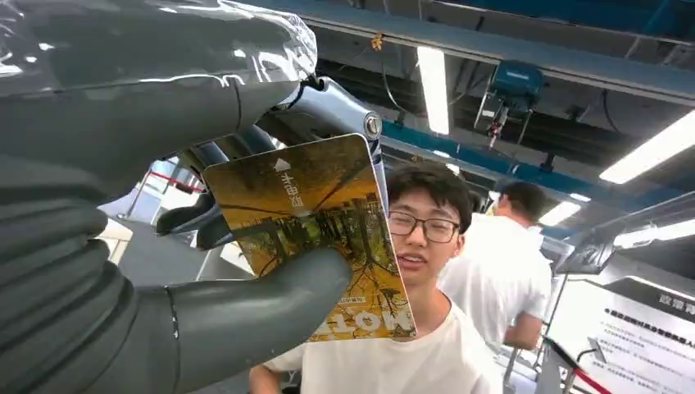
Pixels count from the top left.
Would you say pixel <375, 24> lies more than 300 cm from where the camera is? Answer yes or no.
No.
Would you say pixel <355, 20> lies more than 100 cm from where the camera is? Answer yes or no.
Yes.
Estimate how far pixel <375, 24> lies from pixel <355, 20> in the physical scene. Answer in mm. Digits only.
155
